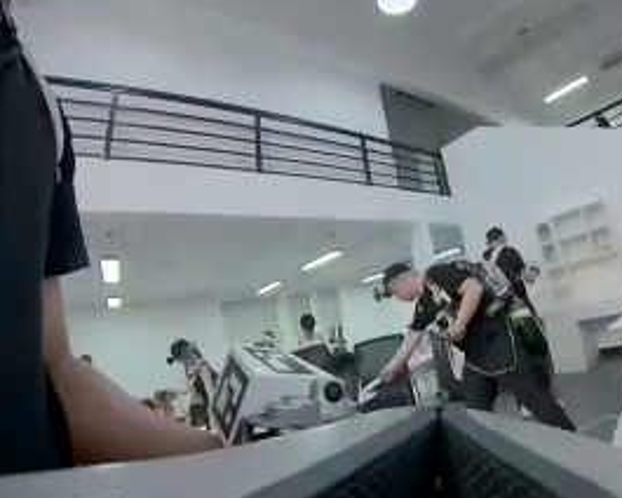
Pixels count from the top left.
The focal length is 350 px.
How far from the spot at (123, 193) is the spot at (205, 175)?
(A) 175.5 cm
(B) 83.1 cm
(B)
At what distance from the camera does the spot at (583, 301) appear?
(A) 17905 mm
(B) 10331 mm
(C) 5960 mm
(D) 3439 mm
(D)
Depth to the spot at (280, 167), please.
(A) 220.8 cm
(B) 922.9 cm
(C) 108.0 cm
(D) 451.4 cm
(D)
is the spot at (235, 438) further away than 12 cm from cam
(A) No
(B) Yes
(B)
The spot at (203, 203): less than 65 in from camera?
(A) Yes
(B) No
(B)
